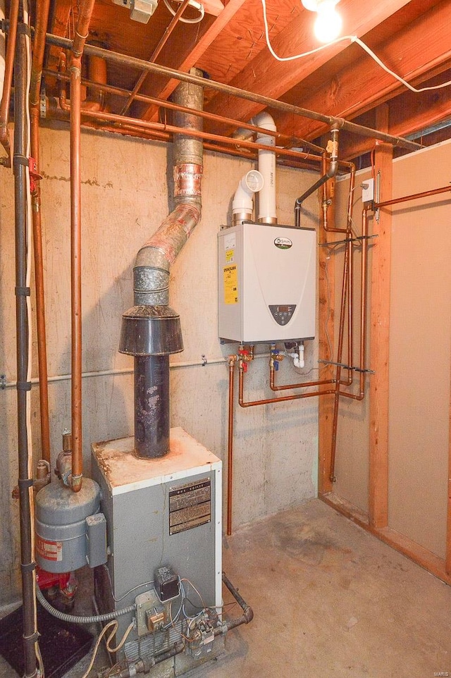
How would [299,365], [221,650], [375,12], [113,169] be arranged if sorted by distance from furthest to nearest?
[299,365], [113,169], [221,650], [375,12]

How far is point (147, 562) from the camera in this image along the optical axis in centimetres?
142

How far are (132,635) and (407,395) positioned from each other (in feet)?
5.71

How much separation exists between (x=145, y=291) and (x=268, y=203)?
938 mm

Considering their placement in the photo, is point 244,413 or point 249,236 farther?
point 244,413

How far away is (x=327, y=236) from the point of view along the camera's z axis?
2.56 meters

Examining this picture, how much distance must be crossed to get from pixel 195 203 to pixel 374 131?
975 millimetres

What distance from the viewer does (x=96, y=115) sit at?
166cm

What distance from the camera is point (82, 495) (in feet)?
4.69

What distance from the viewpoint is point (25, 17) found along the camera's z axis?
1185 millimetres

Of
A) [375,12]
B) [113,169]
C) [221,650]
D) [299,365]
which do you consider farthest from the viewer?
[299,365]

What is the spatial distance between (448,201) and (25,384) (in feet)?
6.73

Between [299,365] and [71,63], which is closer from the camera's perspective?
[71,63]

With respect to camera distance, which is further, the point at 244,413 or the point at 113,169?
the point at 244,413

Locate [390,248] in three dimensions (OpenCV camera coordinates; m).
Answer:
(0.95, -0.52, 2.23)

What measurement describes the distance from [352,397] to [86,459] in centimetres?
158

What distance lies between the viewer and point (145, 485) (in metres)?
1.40

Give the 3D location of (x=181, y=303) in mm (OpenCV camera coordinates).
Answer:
(-244, -197, 2141)

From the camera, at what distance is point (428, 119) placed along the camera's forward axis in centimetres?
195

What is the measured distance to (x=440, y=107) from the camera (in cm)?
191

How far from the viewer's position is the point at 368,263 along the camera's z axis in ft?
7.61

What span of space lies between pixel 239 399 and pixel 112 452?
83 cm

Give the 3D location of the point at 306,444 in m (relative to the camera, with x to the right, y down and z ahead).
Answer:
(0.56, 0.72, 2.65)
